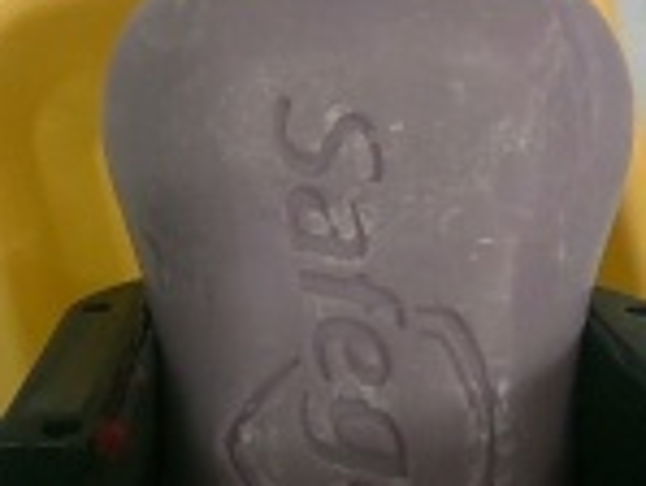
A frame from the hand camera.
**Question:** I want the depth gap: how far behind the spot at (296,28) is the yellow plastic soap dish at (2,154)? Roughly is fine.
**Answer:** 6 centimeters

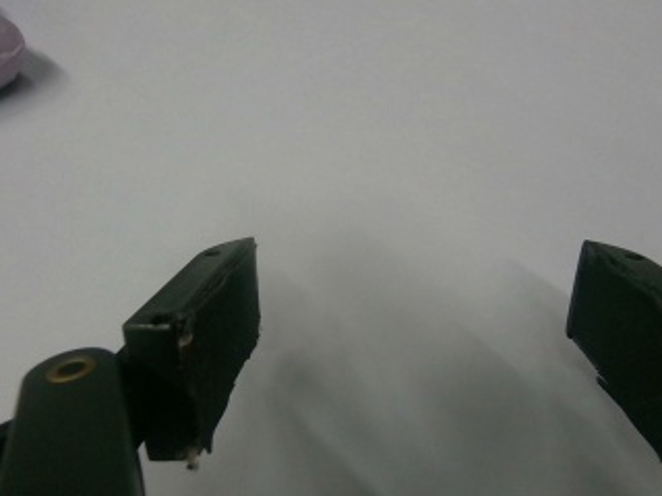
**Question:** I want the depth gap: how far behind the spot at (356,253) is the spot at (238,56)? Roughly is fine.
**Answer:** 6 centimeters

